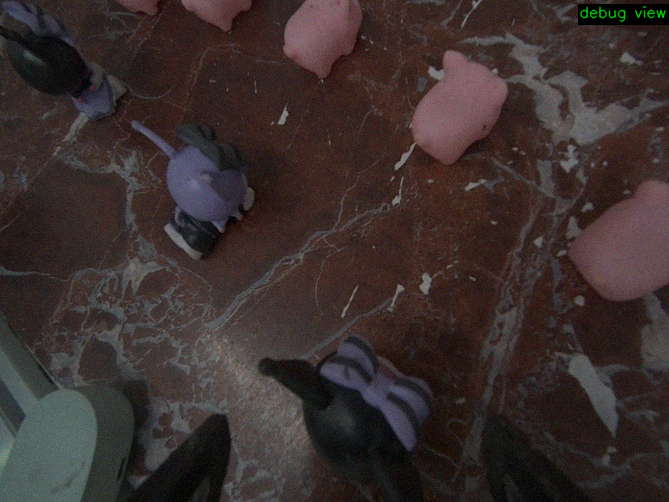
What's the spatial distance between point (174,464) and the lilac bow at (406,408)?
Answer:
57mm.
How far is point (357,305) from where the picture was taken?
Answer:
145mm.
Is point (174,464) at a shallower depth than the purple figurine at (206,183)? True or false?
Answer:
True.
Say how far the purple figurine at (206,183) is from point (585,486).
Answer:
179mm.
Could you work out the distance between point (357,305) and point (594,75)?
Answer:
156mm.
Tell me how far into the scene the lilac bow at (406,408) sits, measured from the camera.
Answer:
78mm.
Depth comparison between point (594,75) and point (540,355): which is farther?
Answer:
Point (594,75).
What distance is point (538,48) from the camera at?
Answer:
154mm.
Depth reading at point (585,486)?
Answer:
109mm.
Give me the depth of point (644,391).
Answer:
111mm.
